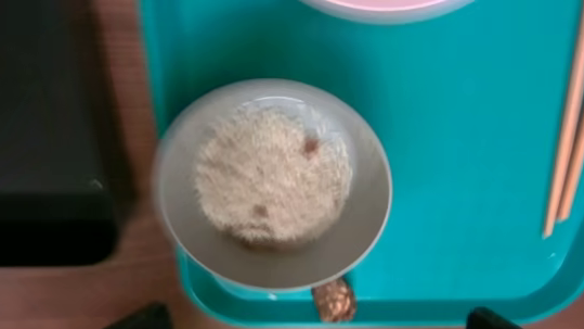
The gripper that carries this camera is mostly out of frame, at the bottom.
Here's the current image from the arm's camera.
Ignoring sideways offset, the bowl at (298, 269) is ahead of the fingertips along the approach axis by 11 cm.
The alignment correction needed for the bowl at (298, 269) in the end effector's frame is 1 cm to the left and 6 cm down.
